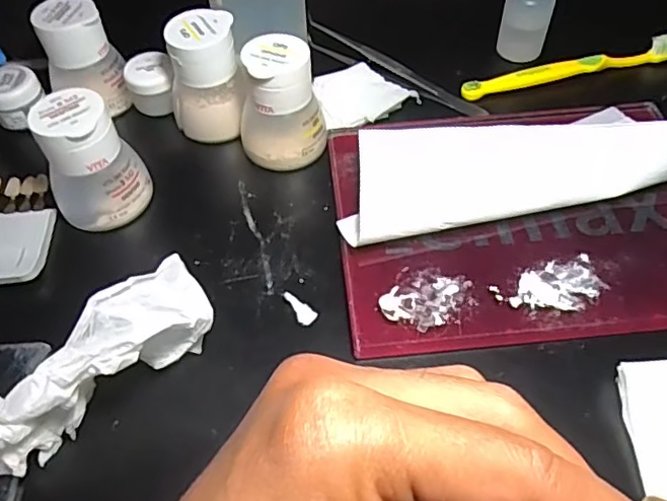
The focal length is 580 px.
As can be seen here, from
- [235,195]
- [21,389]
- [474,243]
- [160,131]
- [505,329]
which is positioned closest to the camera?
[21,389]

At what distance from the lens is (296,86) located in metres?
0.310

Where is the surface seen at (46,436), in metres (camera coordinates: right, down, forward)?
(-0.118, 0.076, 0.240)

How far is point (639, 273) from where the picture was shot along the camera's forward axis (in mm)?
281

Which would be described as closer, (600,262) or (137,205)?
(600,262)

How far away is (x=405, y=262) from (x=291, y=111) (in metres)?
0.105

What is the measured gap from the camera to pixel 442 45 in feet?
1.337

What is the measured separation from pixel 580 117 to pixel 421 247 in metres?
0.138

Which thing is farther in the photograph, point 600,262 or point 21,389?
point 600,262

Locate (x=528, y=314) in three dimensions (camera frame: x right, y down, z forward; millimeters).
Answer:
(90, 30, 269)

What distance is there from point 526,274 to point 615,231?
61mm

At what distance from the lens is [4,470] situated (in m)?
0.235

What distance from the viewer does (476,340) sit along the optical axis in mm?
264

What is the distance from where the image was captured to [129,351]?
0.736ft

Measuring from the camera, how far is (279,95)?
30.8 cm

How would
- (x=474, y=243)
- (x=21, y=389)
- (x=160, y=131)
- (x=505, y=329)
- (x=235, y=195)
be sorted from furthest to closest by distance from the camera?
(x=160, y=131) > (x=235, y=195) > (x=474, y=243) > (x=505, y=329) > (x=21, y=389)

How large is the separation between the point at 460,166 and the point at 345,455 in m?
0.218

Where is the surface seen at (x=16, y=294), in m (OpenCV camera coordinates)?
(-0.162, 0.023, 0.299)

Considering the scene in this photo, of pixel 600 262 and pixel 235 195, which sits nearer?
pixel 600 262

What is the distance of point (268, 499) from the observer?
118mm

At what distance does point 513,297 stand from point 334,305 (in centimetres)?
8.5

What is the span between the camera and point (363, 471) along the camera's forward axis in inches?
4.55

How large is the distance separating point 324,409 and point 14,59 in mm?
378
